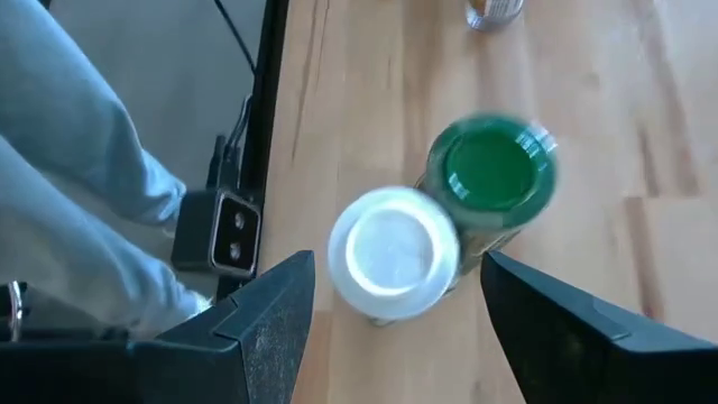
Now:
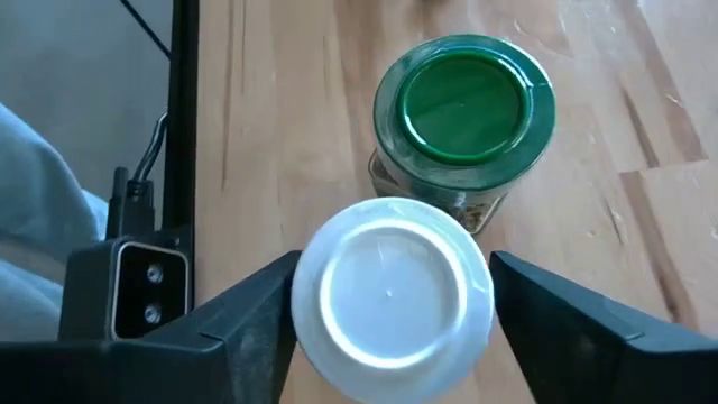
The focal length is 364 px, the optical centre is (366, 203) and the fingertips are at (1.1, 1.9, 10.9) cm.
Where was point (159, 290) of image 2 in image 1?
[240, 234]
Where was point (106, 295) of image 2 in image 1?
[209, 229]
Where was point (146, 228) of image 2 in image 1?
[233, 184]
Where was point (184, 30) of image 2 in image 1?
[273, 27]
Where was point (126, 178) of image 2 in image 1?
[223, 144]
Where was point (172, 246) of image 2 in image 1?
[249, 202]
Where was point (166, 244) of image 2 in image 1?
[247, 200]
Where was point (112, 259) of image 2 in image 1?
[216, 204]
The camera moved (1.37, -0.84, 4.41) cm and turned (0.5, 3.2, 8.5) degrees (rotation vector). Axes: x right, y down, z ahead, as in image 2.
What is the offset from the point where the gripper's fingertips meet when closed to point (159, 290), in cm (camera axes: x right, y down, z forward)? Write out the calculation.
In image 1: (240, 234)
Lens distortion: small
Corrected for the turn = (240, 234) rotated by (-0.5, -3.2, -8.5) degrees = (223, 258)
Parallax in x = 223 - 159 = 64 px
Pixels from centre = 223 - 366 = -143 px
Depth = (focal length * move right - pixels from centre * move ahead) / parallax = (364 * 1.37 - (-143) * 4.41) / 64 = (498.68 - (-630.63)) / 64 = 1129.31 / 64 = 17.6 cm
Right of the camera = (x - centre x) * depth / focal length = (159 - 366) * 17.6 / 364 = -10.0 cm
Down from the camera = (y - centre y) * depth / focal length = (290 - 203) * 17.6 / 364 = 4.2 cm
From the fingertips = (right, down, depth) - fingertips = (-10.0, 4.2, 17.6) - (1.1, 1.9, 10.9) = (-11.1, 2.3, 6.7) cm
Between the fingers? no
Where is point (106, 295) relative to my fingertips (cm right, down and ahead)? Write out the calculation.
In image 1: (209, 229)
Lens distortion: small
Corrected for the turn = (209, 229) rotated by (-0.5, -3.2, -8.5) degrees = (190, 258)
Parallax in x = 190 - 106 = 84 px
Pixels from centre = 190 - 366 = -176 px
Depth = (focal length * move right - pixels from centre * move ahead) / parallax = (364 * 1.37 - (-176) * 4.41) / 84 = (498.68 - (-776.16)) / 84 = 1274.84 / 84 = 15.2 cm
Right of the camera ~ -11.0 cm
Down from the camera ~ 3.9 cm
From the fingertips = (right, down, depth) - fingertips = (-11.0, 3.9, 15.2) - (1.1, 1.9, 10.9) = (-12.1, 2.0, 4.3) cm
Between the fingers? no
